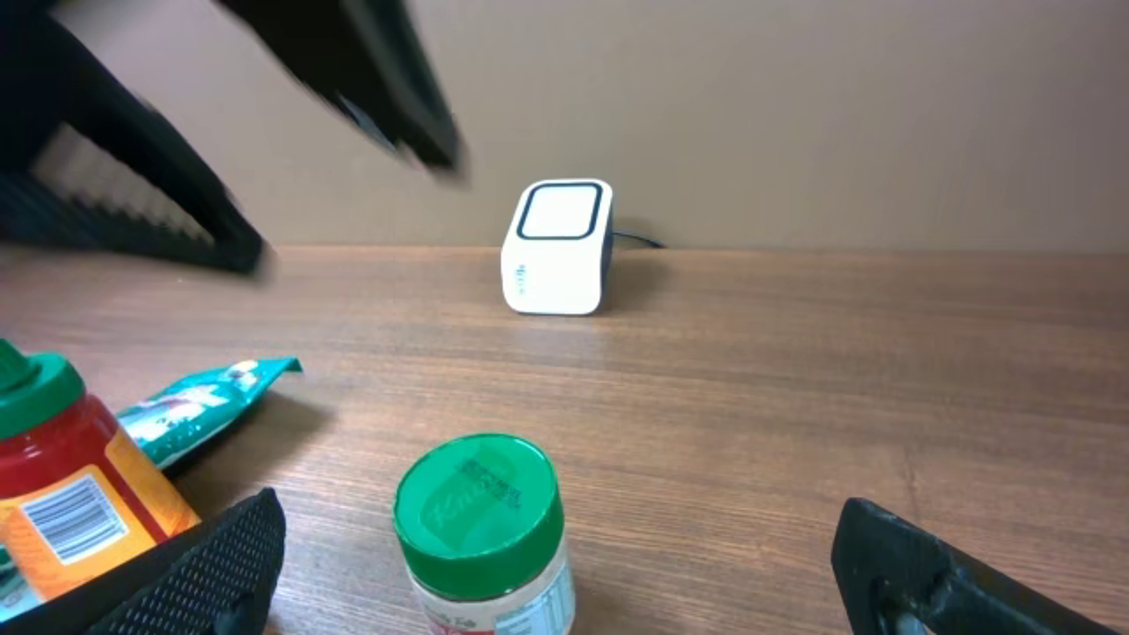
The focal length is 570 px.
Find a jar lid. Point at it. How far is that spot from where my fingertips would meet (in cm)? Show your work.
Where the fingertips would meet: at (558, 525), depth: about 9.5 cm
Jar lid: at (477, 510), depth: about 21.5 cm
Ahead = object depth - fingertip depth = 21.5 - 9.5 = 12.0 cm
Right of the fingertips: about -3.1 cm
Down from the fingertips: about 3.9 cm
Straight-line distance = sqrt(ahead^2 + right^2 + down^2) = sqrt(12.0^2 + (-3.1)^2 + 3.9^2) = 13.0 cm
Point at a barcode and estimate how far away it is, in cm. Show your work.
Position in the image: (76, 519)
Edge pixels: (57, 491), (94, 551)
Size in the image = sqrt((94 - 57)^2 + (551 - 491)^2) = 70 px
Physical size: about 3.0 cm
Distance from the camera = focal length * physical size / size in the image = 570 * 3.0 / 70 = 24.4 cm
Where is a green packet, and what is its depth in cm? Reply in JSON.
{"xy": [170, 422], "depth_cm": 35.6}
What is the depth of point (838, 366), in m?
0.415
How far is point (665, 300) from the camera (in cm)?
52.9
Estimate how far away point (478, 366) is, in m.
0.463
